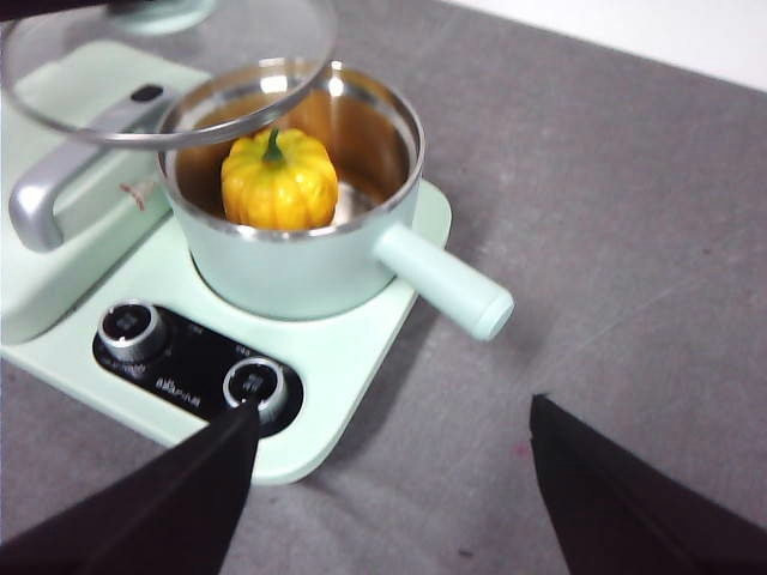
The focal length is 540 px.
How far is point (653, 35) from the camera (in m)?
0.64
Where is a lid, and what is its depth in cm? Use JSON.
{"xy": [168, 72], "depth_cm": 43.8}
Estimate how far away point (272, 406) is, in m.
0.29
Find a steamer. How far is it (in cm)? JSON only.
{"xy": [299, 270], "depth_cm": 30.1}
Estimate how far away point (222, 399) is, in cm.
30.9
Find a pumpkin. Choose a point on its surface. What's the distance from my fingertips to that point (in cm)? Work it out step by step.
Where the fingertips would meet: pixel (397, 415), depth ≈ 12.3 cm
Pumpkin: pixel (279, 181), depth ≈ 34.8 cm
Ahead = object depth − fingertip depth = 34.8 − 12.3 = 22.5 cm
Right of the fingertips ≈ -7.4 cm
Down from the fingertips ≈ -9.7 cm
Distance = √(ahead² + right² + down²) = √(22.5² + (-7.4)² + (-9.7)²) = 25.6 cm
